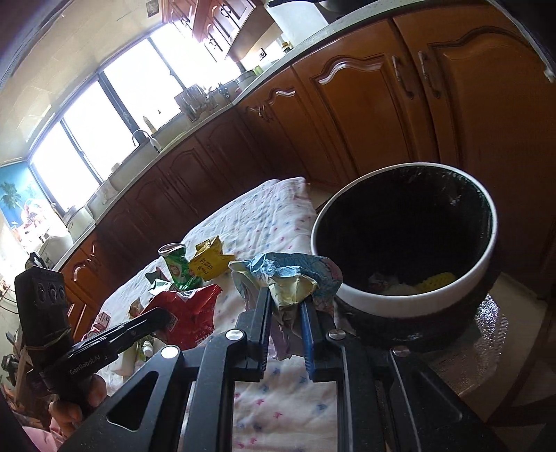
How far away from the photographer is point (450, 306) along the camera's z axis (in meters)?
0.12

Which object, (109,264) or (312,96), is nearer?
(312,96)

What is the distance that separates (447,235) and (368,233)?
120 millimetres

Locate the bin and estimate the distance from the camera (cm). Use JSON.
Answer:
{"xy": [403, 298], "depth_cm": 12.9}

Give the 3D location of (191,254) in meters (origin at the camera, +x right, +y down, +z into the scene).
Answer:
(-0.202, 0.037, 0.444)

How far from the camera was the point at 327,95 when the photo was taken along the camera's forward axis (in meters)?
0.62

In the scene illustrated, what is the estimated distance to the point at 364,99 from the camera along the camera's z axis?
506mm

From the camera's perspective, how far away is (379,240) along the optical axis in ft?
0.96

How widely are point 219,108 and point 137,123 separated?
3.041ft

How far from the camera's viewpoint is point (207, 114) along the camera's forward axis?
1647mm

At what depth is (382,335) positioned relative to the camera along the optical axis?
166 mm

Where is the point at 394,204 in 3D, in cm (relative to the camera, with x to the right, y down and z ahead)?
(15.9, -4.8, 27.5)

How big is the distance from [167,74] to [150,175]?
1.27 metres

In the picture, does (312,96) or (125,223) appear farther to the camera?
(125,223)

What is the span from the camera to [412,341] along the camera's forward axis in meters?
0.16

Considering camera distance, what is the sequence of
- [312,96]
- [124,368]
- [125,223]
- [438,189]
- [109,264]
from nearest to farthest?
[438,189]
[124,368]
[312,96]
[109,264]
[125,223]

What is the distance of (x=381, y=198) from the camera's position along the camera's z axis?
0.28m

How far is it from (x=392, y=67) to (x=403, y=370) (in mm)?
579
